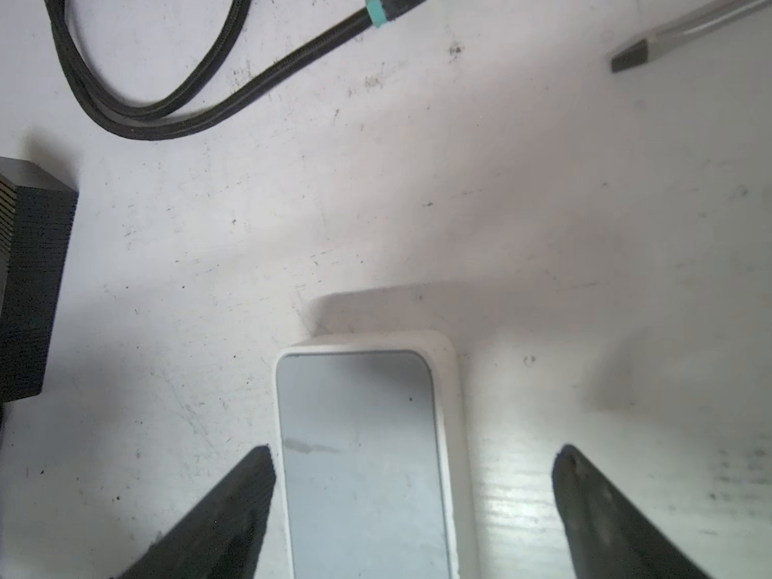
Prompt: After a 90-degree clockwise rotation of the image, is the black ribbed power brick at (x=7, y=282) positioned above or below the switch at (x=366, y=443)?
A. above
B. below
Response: A

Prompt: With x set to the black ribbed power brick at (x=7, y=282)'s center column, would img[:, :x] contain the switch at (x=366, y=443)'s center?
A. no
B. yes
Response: A

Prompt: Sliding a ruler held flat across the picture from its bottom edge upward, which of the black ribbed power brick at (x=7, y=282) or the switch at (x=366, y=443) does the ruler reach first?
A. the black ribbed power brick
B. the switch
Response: B

